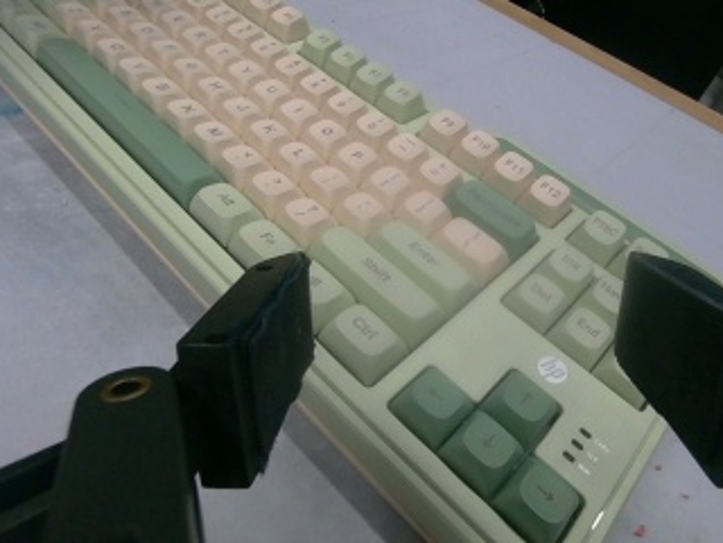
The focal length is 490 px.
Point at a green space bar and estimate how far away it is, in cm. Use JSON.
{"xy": [143, 134], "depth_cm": 18.6}
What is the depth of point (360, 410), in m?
0.139
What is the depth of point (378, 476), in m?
0.138
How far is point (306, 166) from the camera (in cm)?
19.2
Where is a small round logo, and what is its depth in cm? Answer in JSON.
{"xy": [552, 367], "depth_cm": 15.9}
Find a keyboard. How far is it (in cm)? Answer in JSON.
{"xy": [265, 150], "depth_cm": 19.8}
